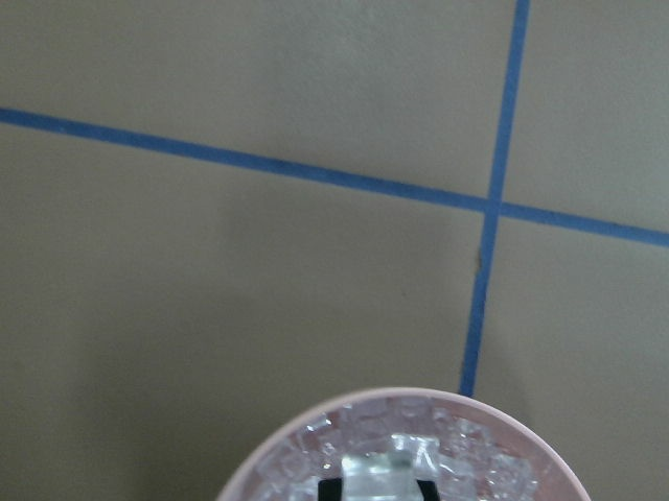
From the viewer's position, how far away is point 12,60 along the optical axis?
1.040ft

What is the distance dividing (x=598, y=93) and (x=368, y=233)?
193 millimetres

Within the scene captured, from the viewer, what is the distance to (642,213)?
34.1cm

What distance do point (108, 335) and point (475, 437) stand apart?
23.5cm

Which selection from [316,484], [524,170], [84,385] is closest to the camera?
[316,484]

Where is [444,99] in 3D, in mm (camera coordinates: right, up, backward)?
(76, 104, -335)

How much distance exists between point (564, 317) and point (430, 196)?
4.94 inches

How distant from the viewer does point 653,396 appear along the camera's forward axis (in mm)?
335

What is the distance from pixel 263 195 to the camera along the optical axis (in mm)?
324

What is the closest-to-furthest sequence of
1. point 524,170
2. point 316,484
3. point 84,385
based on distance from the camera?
point 316,484
point 84,385
point 524,170

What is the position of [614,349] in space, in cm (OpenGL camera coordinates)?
(19.3, -7.0, -33.5)

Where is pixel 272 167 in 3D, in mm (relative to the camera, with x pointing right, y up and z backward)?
(-43, 55, -325)

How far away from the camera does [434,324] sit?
1.073 feet

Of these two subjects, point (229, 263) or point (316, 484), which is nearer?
point (316, 484)

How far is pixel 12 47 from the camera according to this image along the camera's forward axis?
1.041ft

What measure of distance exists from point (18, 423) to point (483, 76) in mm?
385

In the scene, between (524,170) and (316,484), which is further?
(524,170)

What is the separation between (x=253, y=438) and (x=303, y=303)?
0.094 metres

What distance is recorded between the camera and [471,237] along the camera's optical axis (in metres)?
0.332

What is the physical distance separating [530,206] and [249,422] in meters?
0.240

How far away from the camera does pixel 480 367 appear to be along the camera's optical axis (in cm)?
32.8

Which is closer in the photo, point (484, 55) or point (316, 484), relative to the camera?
point (316, 484)

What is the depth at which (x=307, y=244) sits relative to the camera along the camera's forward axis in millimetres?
324
